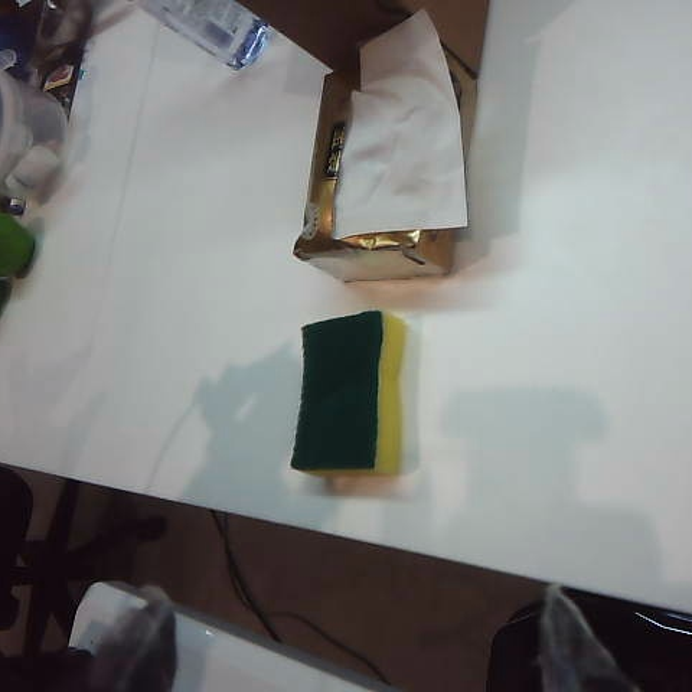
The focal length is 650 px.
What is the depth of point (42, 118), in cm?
81.6
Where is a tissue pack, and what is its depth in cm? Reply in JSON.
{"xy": [388, 173], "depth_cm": 40.0}
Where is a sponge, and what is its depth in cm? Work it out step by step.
Pixel: (349, 394)
Edge pixels: (346, 472), (354, 315)
Size in pixels = sqrt((354 - 346)^2 + (472 - 315)^2) = 157 px
True size ≈ 10.1 cm
Distance from the camera = focal length * true size / size in pixels = 650 * 10.1 / 157 = 41.8 cm
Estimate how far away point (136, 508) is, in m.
1.938
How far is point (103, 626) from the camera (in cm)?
56.8
